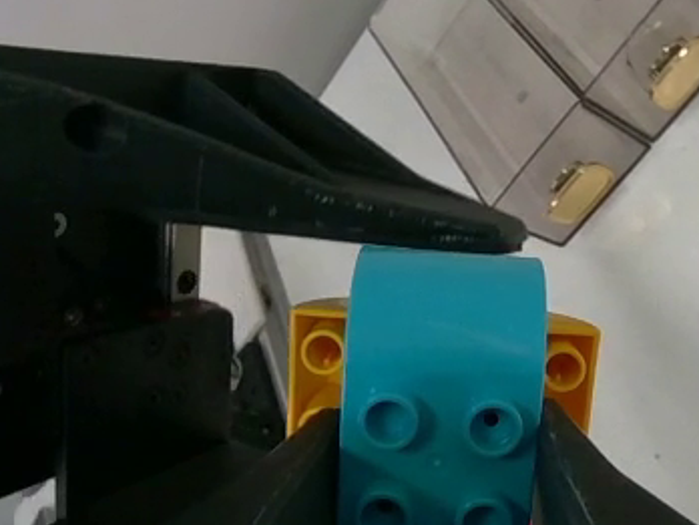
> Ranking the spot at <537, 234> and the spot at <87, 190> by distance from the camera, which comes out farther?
the spot at <537, 234>
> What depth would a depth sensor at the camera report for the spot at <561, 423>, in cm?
approx. 12.2 centimeters
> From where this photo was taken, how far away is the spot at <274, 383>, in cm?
approx. 67.5 centimeters
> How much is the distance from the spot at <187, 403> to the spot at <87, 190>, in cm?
approx. 8.0 centimeters
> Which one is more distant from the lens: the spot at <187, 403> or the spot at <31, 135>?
the spot at <187, 403>
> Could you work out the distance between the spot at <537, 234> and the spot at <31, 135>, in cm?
approx. 34.3 centimeters
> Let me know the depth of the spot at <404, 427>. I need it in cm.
approx. 12.6 centimeters
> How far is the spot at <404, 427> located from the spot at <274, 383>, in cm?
approx. 55.9 centimeters
